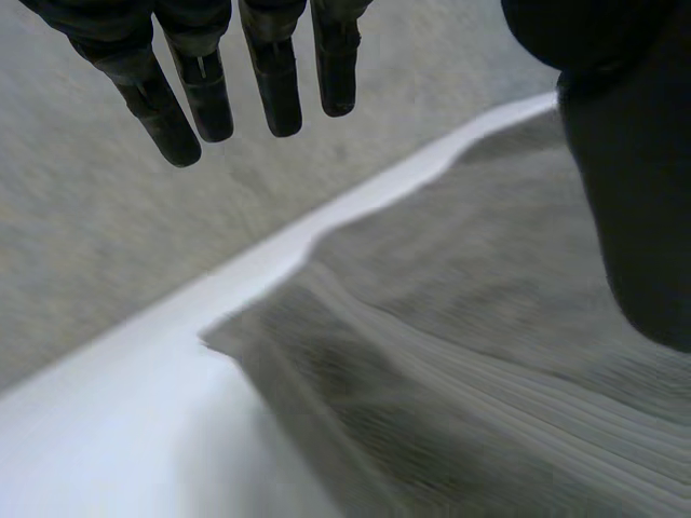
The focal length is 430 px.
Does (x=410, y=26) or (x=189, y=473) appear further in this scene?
(x=410, y=26)

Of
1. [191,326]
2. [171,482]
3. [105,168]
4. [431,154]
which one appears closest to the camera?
[171,482]

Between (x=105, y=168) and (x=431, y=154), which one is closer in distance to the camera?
(x=105, y=168)

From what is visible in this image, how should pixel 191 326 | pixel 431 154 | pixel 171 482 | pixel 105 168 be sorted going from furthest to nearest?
pixel 431 154, pixel 105 168, pixel 191 326, pixel 171 482

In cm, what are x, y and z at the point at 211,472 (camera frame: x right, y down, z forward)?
(-8.2, 12.7, 25.4)

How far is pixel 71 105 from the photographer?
548 millimetres

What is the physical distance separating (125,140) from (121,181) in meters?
0.057

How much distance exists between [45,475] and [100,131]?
1.424 feet

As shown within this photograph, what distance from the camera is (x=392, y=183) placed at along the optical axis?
712mm

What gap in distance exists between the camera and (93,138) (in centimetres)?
56.4

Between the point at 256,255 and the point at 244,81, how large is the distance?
0.277 m

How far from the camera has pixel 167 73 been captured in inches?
23.79

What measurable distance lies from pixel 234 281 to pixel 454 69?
67.2cm

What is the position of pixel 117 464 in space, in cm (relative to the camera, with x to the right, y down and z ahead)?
(-16.1, 14.2, 29.5)

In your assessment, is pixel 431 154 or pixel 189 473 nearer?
pixel 189 473

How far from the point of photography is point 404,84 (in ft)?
2.749

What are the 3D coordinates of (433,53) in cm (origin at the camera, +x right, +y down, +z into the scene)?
(18.0, -43.4, 87.3)

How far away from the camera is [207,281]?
0.627 meters

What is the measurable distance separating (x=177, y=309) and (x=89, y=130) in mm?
267

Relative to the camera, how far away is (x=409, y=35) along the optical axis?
0.835 m

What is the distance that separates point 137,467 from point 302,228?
17.56 inches

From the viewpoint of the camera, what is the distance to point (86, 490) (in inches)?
11.08

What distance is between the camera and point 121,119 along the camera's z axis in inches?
22.83
